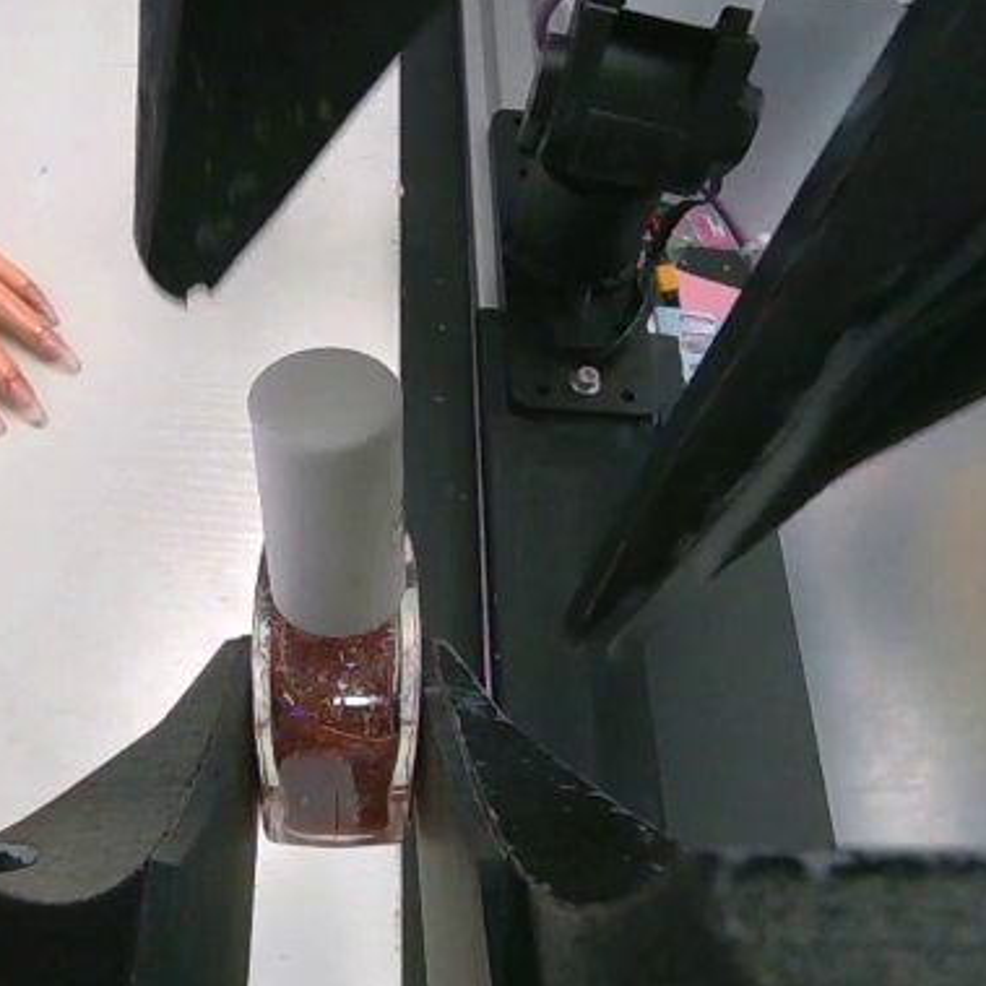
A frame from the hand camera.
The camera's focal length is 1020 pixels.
- Determine whether the small round whitish cap near (326, 412) is narrower than 3cm.
- yes
- What would you say the width of the small polish bottle near (336, 615) is?
- 2.0cm
- Which is more close to camera, the black strip near (435, 355) or the small round whitish cap near (326, 412)?
- the small round whitish cap
